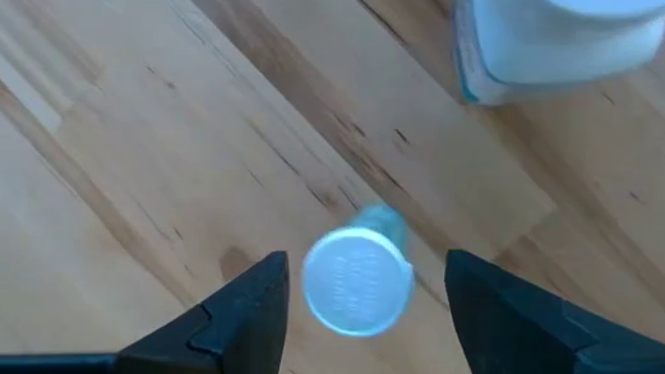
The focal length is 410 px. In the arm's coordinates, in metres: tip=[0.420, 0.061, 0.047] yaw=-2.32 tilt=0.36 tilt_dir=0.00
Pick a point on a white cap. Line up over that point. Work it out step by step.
White cap: pixel (358, 282)
Where the gripper would land: (374, 267)
Offset right in the picture ≈ -0.003 m
Offset up in the picture ≈ -0.001 m
Picture right, in the arm's axes = (cos(yaw), sin(yaw)) = (cos(-2.32), sin(-2.32)) = (-0.681, -0.732)
Picture up, in the arm's axes = (-sin(yaw), cos(yaw)) = (0.732, -0.681)
Move = offset right × picture right + offset up × picture up = -0.003 × (-0.681, -0.732) + (-0.001) × (0.732, -0.681) = (0.001, 0.003) m
Goal = tip + move = (0.420, 0.061) + (0.001, 0.003) = (0.421, 0.064) m
Length of the move = √(0.001² + 0.003²) = 0.003 m
Lined up before the move (within 0.02 m)? 0.003 < 0.02, so yes
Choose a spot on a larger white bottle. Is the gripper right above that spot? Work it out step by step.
Larger white bottle: pixel (557, 29)
Where the gripper would land: (374, 267)
Offset right in the picture ≈ 0.037 m
Offset up in the picture ≈ 0.052 m
Picture right, in the arm's axes = (cos(yaw), sin(yaw)) = (cos(-2.32), sin(-2.32)) = (-0.681, -0.732)
Picture up, in the arm's axes = (-sin(yaw), cos(yaw)) = (0.732, -0.681)
Move = offset right × picture right + offset up × picture up = 0.037 × (-0.681, -0.732) + 0.052 × (0.732, -0.681) = (0.013, -0.062) m
Goal = tip + move = (0.420, 0.061) + (0.013, -0.062) = (0.433, -0.001) m
Length of the move = √(0.013² + (-0.062)²) = 0.063 m
Lined up (within 0.02 m)? 0.063 ≥ 0.02, so no
